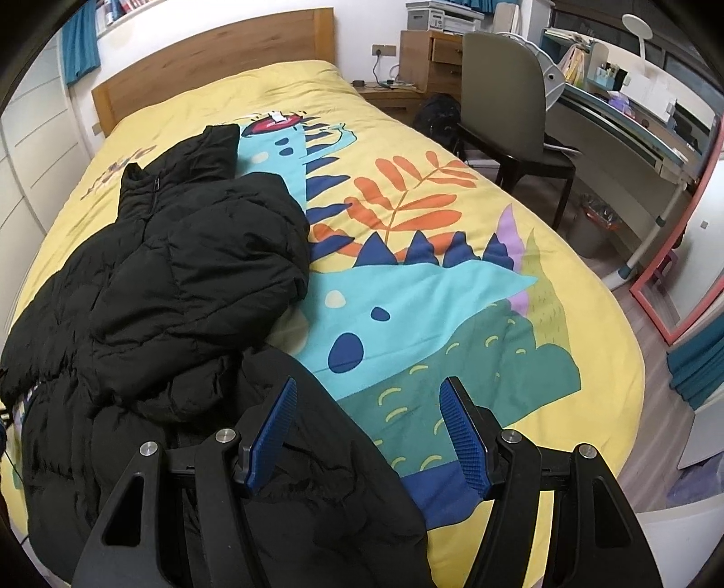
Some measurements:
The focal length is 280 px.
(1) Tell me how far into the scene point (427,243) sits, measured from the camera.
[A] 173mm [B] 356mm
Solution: [B] 356mm
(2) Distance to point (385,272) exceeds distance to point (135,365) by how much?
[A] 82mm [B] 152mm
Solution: [B] 152mm
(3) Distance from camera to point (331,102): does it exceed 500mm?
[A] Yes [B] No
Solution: [A] Yes
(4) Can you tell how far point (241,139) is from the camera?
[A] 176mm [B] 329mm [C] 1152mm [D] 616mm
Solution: [D] 616mm
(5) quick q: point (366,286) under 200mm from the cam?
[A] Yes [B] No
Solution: [B] No
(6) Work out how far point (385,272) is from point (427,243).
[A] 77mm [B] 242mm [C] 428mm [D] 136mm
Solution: [A] 77mm
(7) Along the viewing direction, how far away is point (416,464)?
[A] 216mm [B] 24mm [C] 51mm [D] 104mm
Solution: [A] 216mm
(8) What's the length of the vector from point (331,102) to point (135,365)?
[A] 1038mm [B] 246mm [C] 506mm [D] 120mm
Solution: [A] 1038mm
